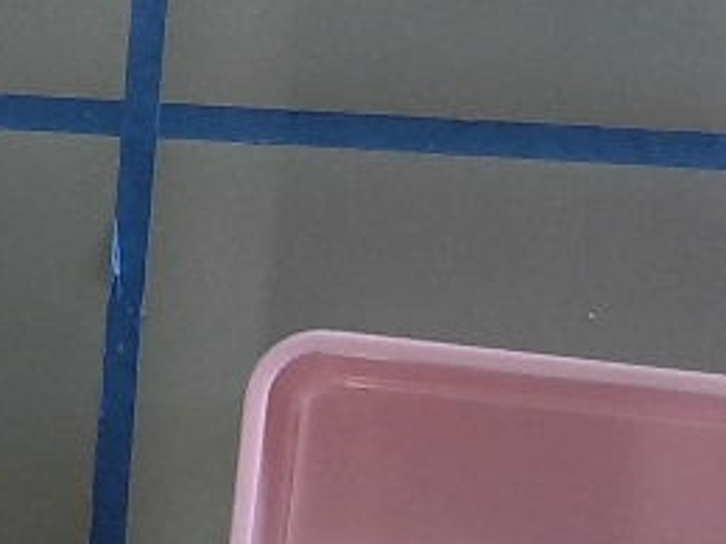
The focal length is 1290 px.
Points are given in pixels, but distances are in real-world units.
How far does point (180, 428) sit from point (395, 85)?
0.113m

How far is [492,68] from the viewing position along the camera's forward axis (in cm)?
36.3

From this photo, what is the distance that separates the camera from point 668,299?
1.187 feet

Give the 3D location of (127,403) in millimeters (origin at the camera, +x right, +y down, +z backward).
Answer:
(-65, 36, -353)

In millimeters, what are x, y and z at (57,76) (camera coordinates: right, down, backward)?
(-86, -55, -357)

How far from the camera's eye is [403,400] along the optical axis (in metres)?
0.353

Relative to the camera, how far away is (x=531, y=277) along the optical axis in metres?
0.360

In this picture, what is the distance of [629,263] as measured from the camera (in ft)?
1.187

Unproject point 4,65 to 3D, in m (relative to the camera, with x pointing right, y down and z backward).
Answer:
(-0.101, -0.059, -0.357)

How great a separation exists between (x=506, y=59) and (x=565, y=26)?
0.019 m

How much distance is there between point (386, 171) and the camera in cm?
36.0

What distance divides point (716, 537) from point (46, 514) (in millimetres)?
181

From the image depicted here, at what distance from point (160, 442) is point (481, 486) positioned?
88 millimetres

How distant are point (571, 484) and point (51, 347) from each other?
0.146m

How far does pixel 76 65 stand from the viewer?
358 mm

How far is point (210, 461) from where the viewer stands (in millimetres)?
353

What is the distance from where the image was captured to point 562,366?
0.841 ft

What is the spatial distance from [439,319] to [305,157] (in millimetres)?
58
